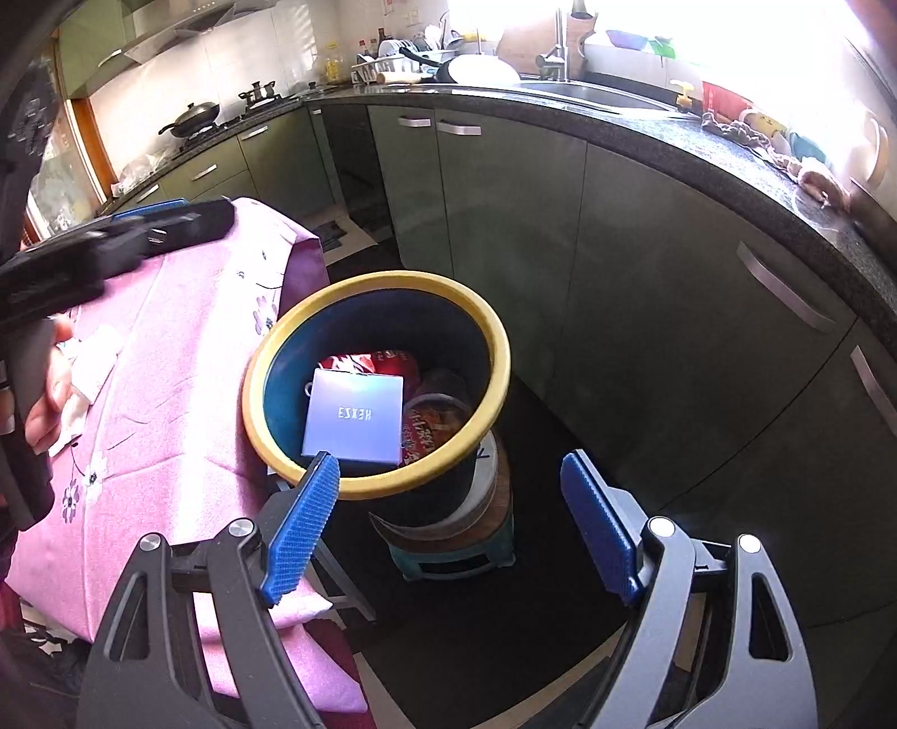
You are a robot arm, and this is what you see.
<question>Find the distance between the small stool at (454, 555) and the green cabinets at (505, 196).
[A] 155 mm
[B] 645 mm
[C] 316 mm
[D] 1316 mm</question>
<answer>[B]</answer>
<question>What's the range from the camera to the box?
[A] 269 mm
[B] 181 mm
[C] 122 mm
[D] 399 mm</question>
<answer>[A]</answer>
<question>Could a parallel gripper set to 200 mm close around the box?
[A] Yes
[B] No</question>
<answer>[A]</answer>
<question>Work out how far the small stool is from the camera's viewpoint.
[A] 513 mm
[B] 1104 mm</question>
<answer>[A]</answer>
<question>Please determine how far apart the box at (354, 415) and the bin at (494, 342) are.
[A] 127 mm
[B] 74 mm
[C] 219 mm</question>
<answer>[A]</answer>
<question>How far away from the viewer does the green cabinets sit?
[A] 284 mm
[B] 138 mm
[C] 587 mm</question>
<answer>[C]</answer>
